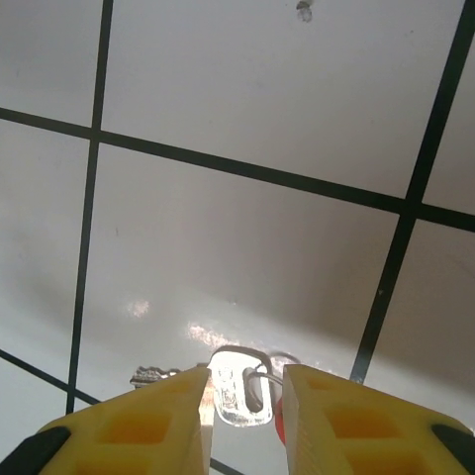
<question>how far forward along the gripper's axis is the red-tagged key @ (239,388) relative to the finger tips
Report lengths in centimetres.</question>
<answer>Approximately 2.3 cm</answer>
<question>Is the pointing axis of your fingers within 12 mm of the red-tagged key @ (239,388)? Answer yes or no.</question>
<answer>No</answer>
